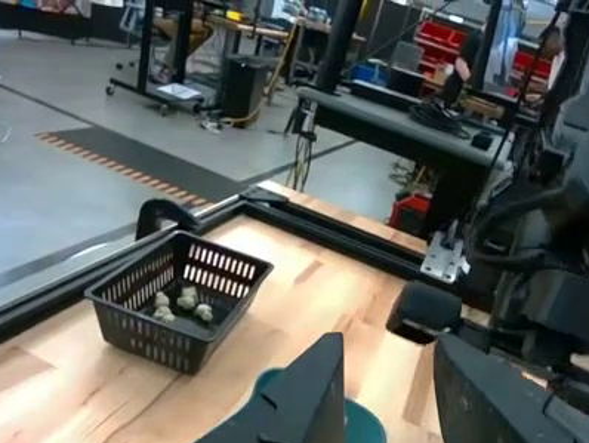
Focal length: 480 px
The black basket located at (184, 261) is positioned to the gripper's left.
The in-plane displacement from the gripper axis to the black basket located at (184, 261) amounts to 7.3 inches to the left and 4.3 inches down.
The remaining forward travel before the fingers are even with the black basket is 15.2 inches.
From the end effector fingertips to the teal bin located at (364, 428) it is 9.7 inches.
